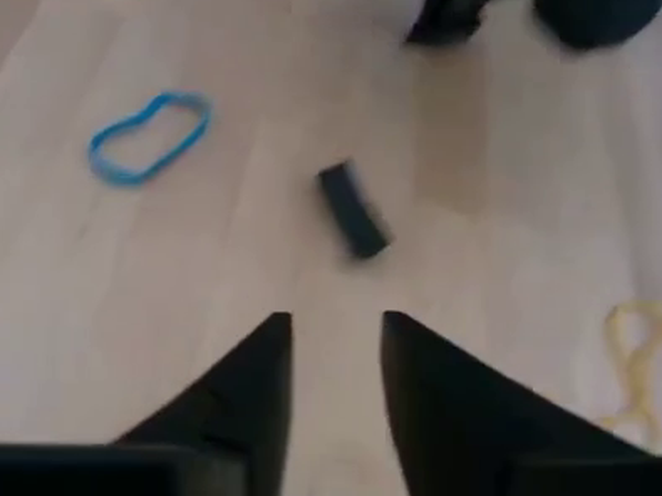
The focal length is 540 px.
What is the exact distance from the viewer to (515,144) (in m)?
0.364

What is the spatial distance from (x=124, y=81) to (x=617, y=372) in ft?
1.013

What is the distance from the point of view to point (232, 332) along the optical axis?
24.4 centimetres

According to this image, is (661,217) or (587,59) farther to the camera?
(587,59)

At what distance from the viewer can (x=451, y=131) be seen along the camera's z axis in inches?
13.79

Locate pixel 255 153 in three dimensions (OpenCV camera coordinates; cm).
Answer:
(-4.2, -5.2, 29.4)

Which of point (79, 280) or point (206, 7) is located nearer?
point (79, 280)

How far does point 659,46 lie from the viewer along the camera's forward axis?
1.563 ft

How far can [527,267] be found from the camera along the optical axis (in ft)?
1.047

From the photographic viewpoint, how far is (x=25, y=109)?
26.0cm

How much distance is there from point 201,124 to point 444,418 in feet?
0.808

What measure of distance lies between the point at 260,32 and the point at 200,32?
39 mm

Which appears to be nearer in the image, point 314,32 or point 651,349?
point 651,349

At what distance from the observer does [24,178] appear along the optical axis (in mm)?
243

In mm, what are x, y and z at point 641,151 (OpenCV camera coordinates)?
(214, -67, 401)

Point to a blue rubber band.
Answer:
(149, 134)

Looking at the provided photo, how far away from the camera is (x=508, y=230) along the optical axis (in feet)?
1.075

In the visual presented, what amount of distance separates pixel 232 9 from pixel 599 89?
27.5 cm
